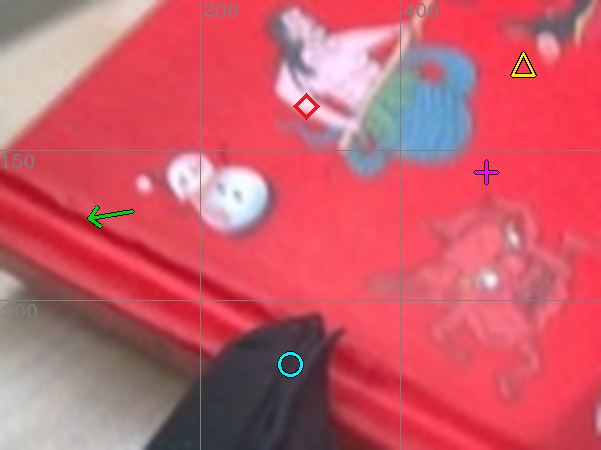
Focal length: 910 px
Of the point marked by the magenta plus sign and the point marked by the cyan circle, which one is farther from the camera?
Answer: The point marked by the magenta plus sign.
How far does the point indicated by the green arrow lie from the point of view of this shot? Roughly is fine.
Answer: About 0.11 m.
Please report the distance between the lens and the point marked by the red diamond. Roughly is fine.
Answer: About 0.12 m.
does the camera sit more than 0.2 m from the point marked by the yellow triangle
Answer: No.
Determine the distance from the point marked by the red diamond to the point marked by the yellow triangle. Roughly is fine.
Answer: About 0.03 m.
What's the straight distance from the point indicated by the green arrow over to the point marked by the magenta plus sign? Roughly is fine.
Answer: About 0.05 m.
